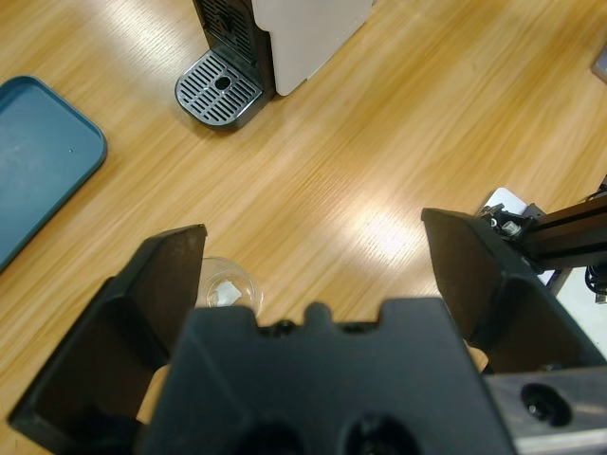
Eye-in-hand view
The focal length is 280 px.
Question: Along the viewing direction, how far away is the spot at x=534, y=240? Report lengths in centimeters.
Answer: 28.0 cm

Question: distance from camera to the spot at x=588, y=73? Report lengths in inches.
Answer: 15.5 in

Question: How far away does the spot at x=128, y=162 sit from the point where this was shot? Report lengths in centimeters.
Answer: 33.1 cm

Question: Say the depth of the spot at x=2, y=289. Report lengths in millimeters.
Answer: 299 mm

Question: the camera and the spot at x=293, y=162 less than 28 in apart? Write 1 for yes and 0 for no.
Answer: 1

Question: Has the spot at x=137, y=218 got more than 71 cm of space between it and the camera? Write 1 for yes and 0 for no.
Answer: 0

